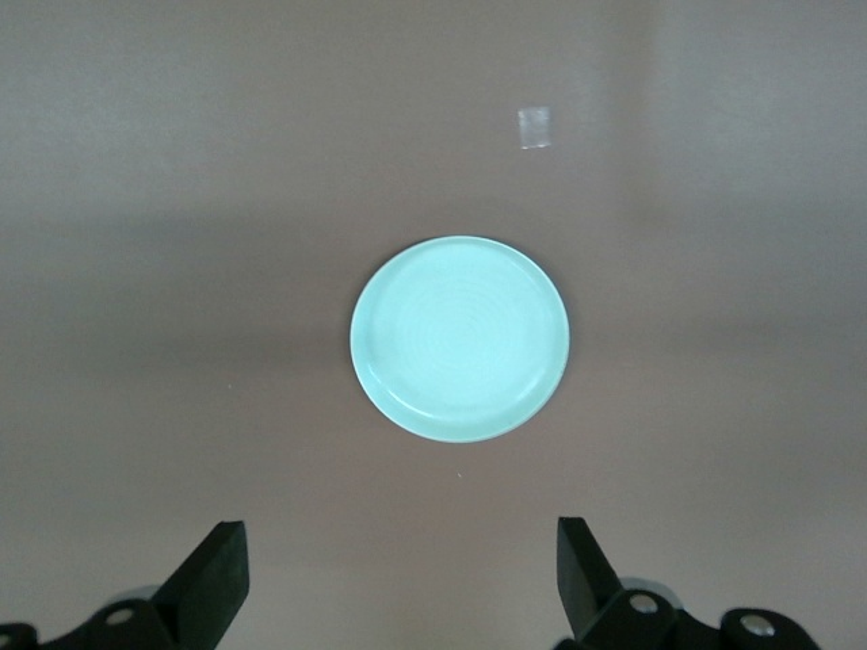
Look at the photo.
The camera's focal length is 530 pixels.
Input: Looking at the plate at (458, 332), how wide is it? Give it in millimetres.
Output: 186 mm.
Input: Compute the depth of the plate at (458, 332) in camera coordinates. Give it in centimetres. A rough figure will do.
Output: 46 cm.
